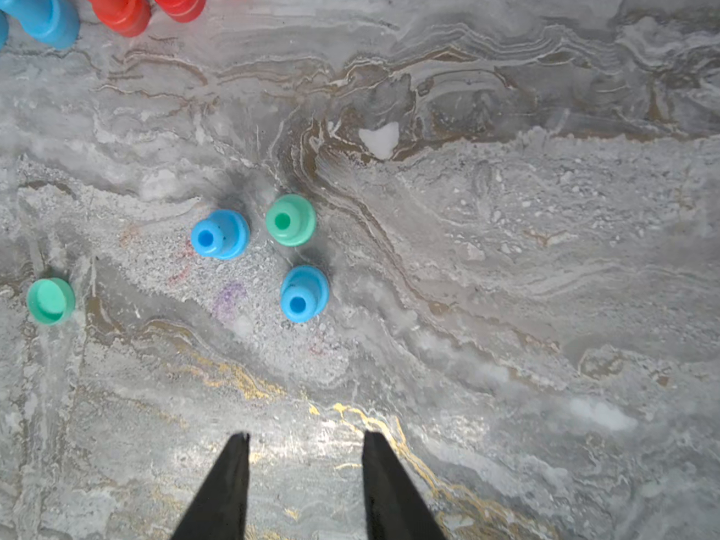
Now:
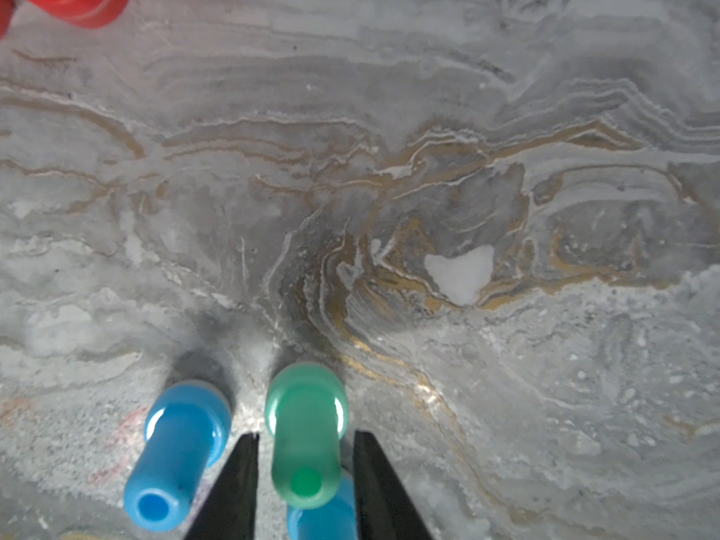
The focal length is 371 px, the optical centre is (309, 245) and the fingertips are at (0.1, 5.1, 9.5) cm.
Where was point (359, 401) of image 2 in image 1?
[326, 224]
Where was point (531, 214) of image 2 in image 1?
[418, 102]
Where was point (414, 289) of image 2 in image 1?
[353, 150]
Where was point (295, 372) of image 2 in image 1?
[285, 197]
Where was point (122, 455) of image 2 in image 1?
[187, 264]
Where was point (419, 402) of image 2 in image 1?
[362, 224]
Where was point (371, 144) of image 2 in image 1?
[325, 69]
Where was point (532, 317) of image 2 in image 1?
[426, 165]
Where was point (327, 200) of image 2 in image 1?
[302, 101]
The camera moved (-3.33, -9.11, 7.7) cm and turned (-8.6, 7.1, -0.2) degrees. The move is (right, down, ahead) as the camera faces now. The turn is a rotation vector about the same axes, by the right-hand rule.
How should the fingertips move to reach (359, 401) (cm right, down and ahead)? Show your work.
Same point in image 1: (326, 224)
Lens distortion: small
With the camera's turn undone = (326, 224) rotated by (8.6, -7.1, 0.2) degrees = (280, 167)
Shift in y = 167 − 401 = -234 px
Pixels from centre = 167 − 245 = -78 px
Depth = (focal length × move down − pixels from centre × move ahead) / shift = (371 × (-9.11) − (-78) × 7.7) / (-234) = (-3379.81 − (-600.6)) / (-234) = -2779.21 / (-234) = 11.9 cm
Right of the camera ≈ 1.6 cm
Down from the camera ≈ 4.7 cm
From the fingertips = (right, down, depth) − fingertips = (1.6, 4.7, 11.9) − (0.1, 5.1, 9.5) = (1.5, -0.4, 2.4) cm
Would the fingertips close on that exact spot? no
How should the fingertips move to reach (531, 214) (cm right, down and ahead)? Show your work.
Same point in image 1: (418, 102)
Lens distortion: small, but non-square pixels can throw off triangulation
Depth ≈ 11.2 cm
Right of the camera = (x − centre x) × depth / focal length = (531 − 309) × 11.2 / 371 = 6.7 cm
Down from the camera = (y − centre y) × depth / focal length = (214 − 245) × 11.2 / 371 = -0.9 cm
From the fingertips = (right, down, depth) − fingertips = (6.7, -0.9, 11.2) − (0.1, 5.1, 9.5) = (6.6, -6.0, 1.7) cm
Would the fingertips close on that exact spot? no
